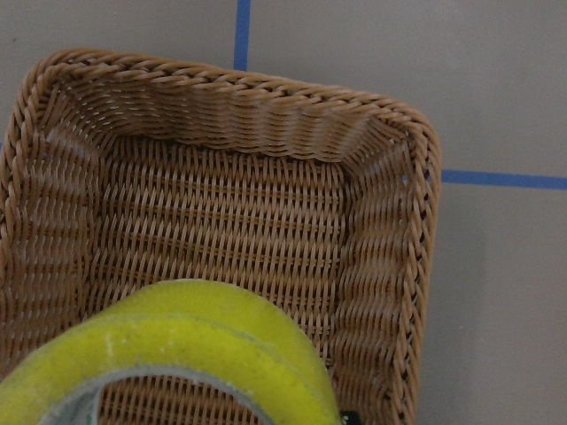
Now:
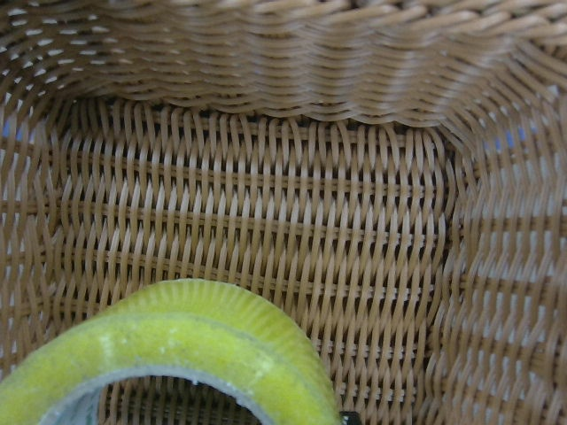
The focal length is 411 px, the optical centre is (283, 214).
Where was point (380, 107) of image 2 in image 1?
[305, 149]
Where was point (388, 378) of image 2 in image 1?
[311, 318]
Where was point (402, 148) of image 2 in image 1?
[319, 174]
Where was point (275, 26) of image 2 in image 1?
[245, 101]
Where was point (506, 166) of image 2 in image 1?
[375, 185]
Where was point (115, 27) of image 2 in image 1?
[154, 96]
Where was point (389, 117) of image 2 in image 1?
[311, 155]
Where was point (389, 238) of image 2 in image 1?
[311, 227]
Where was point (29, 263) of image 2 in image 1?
[80, 237]
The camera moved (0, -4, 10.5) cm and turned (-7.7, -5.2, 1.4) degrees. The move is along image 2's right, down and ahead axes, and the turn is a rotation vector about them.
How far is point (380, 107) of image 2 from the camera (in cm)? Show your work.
In image 1: (305, 149)
Lens distortion: small
With the camera's turn undone = (305, 149) rotated by (7.7, 5.2, -1.4) degrees = (342, 89)
Disparity in x = 342 − 380 = -38 px
Pixels from centre = 342 − 283 = 59 px
Depth = (focal length × move right − pixels from centre × move ahead) ÷ disparity = (411 × 0 − 59 × 10.5) ÷ (-38) = (0 − 619.5) ÷ (-38) = -619.5 ÷ (-38) = 16.3 cm
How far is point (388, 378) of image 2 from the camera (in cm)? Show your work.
In image 1: (311, 318)
Lens distortion: small
With the camera's turn undone = (311, 318) rotated by (7.7, 5.2, -1.4) degrees = (350, 260)
Disparity in y = 260 − 378 = -118 px
Pixels from centre = 260 − 214 = 46 px
Depth = (focal length × move down − pixels from centre × move ahead) ÷ disparity = (411 × (-4) − 46 × 10.5) ÷ (-118) = (-1644 − 483) ÷ (-118) = -2127 ÷ (-118) = 18.0 cm
